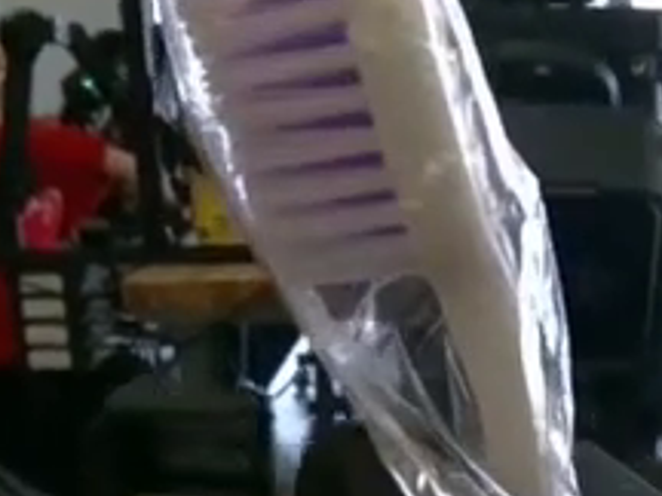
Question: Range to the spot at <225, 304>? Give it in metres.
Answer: 1.54 m

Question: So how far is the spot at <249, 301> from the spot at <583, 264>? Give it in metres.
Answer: 1.36 m

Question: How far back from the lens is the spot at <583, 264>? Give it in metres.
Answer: 0.18 m

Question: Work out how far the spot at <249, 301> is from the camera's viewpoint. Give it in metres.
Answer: 1.53 m

